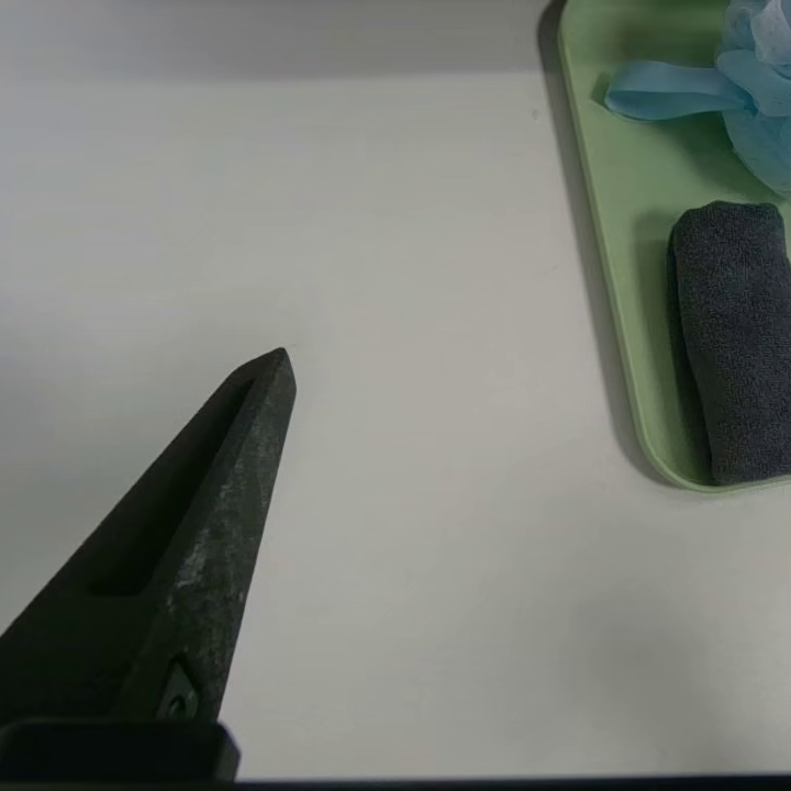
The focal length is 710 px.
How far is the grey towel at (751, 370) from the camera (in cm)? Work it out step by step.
True size ~ 12.6 cm
Opposite edges: (716, 202), (774, 476)
Apparent size = sqrt((774 - 716)**2 + (476 - 202)**2) = 280 px
Distance = focal length * true size / apparent size = 710 * 12.6 / 280 = 31.9 cm
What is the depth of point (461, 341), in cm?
32.6
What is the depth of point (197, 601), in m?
0.084
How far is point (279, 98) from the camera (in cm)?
32.8
